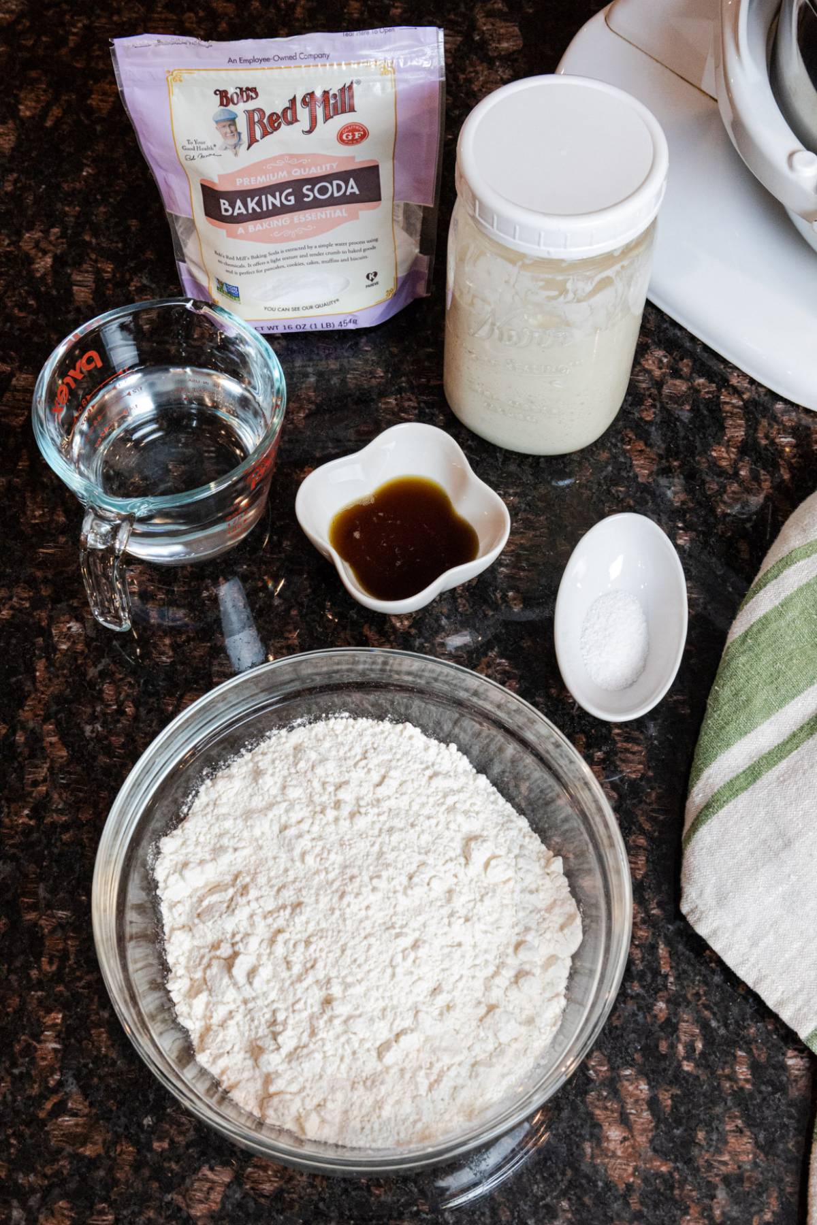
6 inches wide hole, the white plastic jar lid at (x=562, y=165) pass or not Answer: yes
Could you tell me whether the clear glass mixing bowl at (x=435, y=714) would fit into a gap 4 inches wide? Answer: no
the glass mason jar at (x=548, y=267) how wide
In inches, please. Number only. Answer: 3.4
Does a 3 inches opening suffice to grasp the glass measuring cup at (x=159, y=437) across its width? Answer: no
